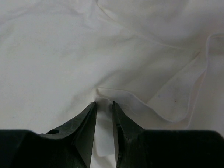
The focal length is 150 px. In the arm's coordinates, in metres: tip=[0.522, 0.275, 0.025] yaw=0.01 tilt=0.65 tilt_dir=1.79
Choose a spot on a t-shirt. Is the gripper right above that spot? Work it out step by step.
T-shirt: at (54, 55)
Where the gripper would land: (103, 105)
Gap right in the image: about -0.049 m
Gap up in the image: about 0.050 m
Image right, in the arm's axes = (cos(yaw), sin(yaw)) = (cos(0.01), sin(0.01)) = (1.000, 0.010)
Image up, in the arm's axes = (-sin(yaw), cos(yaw)) = (-0.010, 1.000)
Move = gap right * image right + gap up * image up = -0.049 * (1.000, 0.010) + 0.050 * (-0.010, 1.000) = (-0.050, 0.050) m
Target = tip + move = (0.522, 0.275) + (-0.050, 0.050) = (0.472, 0.325) m
Distance to move = sqrt((-0.050)^2 + 0.050^2) = 0.071 m
Lined up (within 0.02 m)? 0.071 >= 0.02, so no
